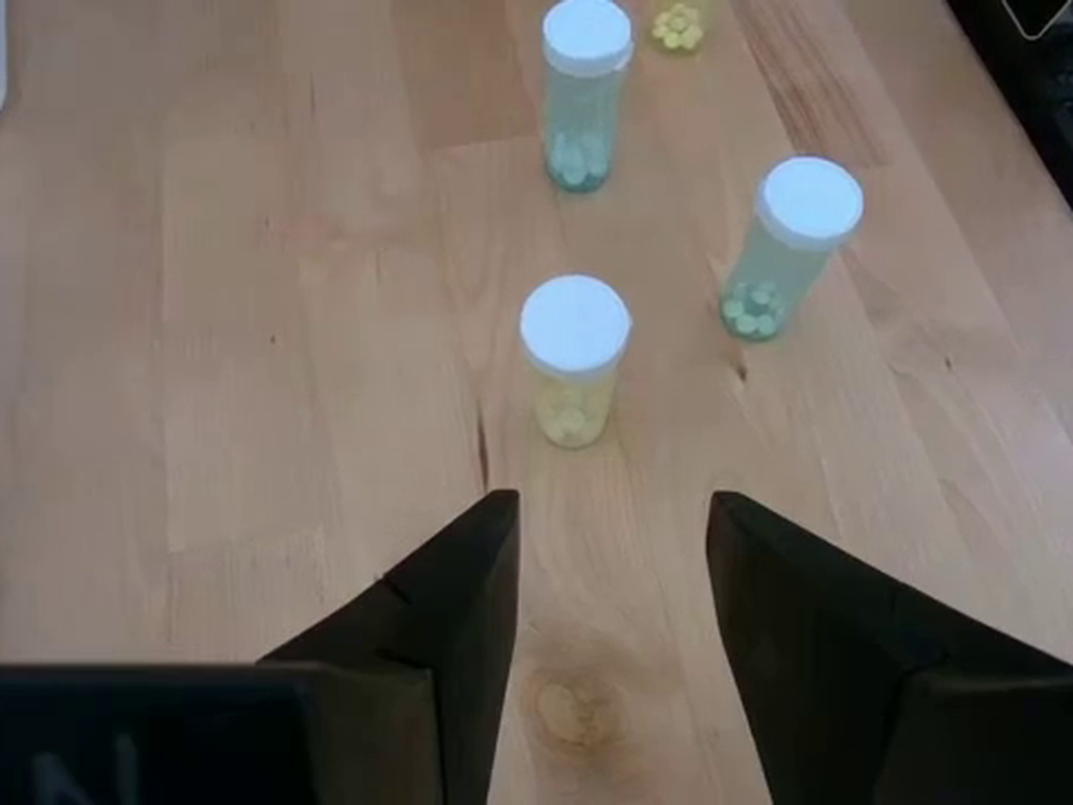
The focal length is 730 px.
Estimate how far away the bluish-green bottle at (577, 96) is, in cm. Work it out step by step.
Physical span ≈ 2.4 cm
Edges: (546, 96), (620, 96)
Apparent span = 620 - 546 = 74 px
Depth = focal length × physical span / apparent span = 730 × 2.4 / 74 = 23.7 cm
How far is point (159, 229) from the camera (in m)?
0.267
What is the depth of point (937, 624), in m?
0.066
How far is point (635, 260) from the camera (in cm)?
26.7
